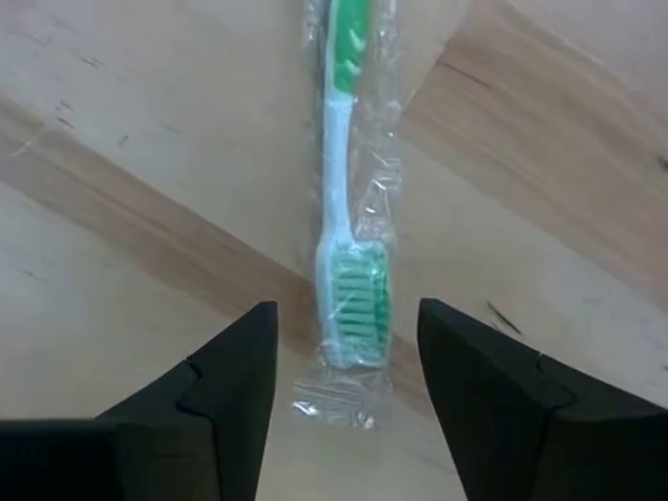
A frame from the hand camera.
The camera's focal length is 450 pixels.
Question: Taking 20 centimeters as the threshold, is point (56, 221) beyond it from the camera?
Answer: No.

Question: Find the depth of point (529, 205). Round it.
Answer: 12 centimeters.

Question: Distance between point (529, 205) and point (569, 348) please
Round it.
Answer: 4 centimeters.

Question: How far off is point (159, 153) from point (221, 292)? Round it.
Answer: 4 centimeters.

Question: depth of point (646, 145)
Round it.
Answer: 12 centimeters.

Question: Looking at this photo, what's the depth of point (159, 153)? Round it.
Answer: 11 centimeters.

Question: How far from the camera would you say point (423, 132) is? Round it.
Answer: 12 centimeters.

